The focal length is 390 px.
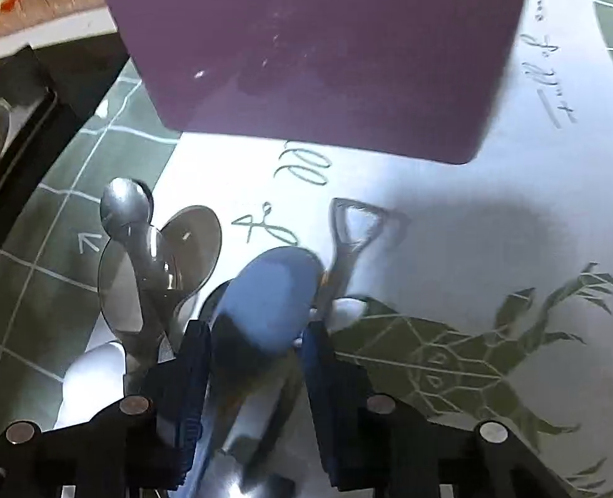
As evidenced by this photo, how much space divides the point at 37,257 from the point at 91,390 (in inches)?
3.39

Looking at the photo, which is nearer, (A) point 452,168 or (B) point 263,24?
(B) point 263,24

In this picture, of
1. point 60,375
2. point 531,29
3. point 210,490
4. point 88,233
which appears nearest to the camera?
point 210,490

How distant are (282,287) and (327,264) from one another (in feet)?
0.096

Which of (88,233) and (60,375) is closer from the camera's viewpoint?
(60,375)

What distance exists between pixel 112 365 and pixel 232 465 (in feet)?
0.202

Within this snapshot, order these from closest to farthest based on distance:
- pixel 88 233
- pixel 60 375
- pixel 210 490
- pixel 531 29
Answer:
1. pixel 210 490
2. pixel 60 375
3. pixel 88 233
4. pixel 531 29

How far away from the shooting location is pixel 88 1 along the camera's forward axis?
1.016ft

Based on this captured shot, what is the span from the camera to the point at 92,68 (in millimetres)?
249

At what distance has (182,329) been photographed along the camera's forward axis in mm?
152

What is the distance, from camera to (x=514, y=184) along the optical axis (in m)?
0.175

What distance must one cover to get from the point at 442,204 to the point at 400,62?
0.068m

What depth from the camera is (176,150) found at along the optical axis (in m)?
0.200

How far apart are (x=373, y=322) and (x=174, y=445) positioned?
9.6 centimetres

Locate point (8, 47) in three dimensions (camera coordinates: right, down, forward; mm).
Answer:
(-364, -253, 322)

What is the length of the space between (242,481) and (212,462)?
0.013 m

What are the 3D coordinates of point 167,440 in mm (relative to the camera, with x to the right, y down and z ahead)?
(-28, 41, 71)

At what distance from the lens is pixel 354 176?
18.2 centimetres

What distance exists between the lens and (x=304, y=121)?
180mm

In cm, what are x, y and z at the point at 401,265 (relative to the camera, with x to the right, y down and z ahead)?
(4.0, 0.7, 16.0)

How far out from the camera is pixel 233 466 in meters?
0.124

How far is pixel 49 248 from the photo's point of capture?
169mm

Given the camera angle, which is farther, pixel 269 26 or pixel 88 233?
pixel 88 233
